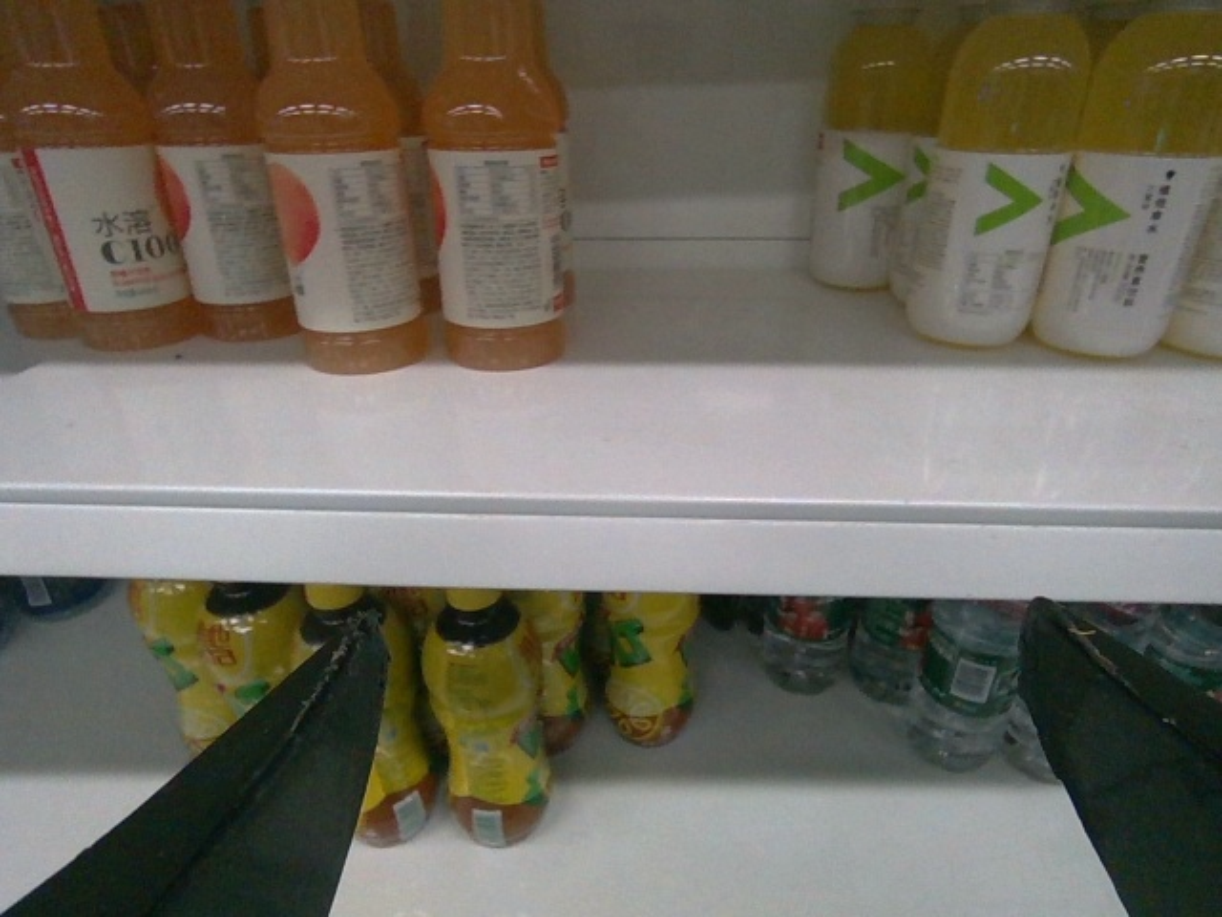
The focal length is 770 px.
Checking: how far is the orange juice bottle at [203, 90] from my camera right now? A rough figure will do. It's 385 millimeters away.
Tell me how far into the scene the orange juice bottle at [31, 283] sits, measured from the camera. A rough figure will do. Maybe 439 millimeters.
